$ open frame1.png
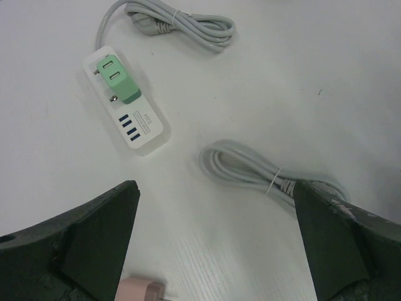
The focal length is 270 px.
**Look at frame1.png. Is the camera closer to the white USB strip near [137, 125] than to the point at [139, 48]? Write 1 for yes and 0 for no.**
1

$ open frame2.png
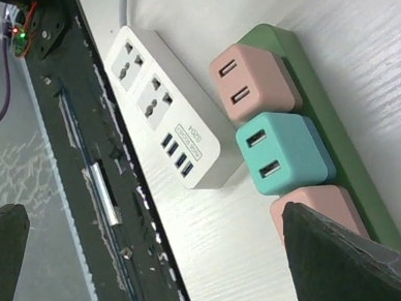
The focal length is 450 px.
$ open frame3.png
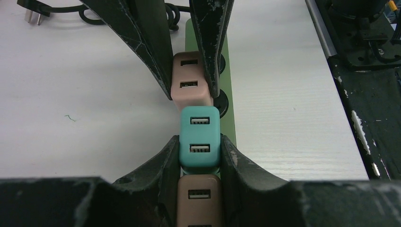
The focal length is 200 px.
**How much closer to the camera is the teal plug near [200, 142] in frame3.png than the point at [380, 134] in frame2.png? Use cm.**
14.8 centimetres

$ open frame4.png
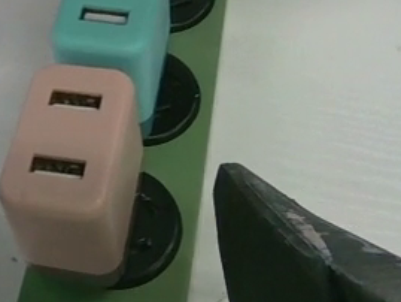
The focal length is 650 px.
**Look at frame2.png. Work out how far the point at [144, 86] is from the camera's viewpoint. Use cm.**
About 36.4 centimetres

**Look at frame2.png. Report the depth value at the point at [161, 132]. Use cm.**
About 35.1 centimetres

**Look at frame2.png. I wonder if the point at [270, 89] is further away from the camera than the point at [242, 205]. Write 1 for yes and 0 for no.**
0

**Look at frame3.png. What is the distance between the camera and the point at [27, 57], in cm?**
About 28.7 centimetres

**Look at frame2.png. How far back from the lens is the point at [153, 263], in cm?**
About 39.8 centimetres

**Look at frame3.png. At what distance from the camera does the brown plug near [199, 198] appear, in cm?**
About 11.2 centimetres

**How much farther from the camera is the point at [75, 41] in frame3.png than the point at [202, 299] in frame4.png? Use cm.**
8.9 centimetres

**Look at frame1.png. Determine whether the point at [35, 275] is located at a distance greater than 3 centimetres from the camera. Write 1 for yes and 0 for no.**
1

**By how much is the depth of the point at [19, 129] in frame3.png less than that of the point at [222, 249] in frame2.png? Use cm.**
11.6 centimetres

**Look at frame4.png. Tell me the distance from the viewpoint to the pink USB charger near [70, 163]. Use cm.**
About 14.2 centimetres

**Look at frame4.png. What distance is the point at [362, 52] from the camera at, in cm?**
About 25.7 centimetres

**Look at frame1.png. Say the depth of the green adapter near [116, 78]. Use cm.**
About 31.2 centimetres

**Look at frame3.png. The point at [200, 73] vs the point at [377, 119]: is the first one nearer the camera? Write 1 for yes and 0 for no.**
1

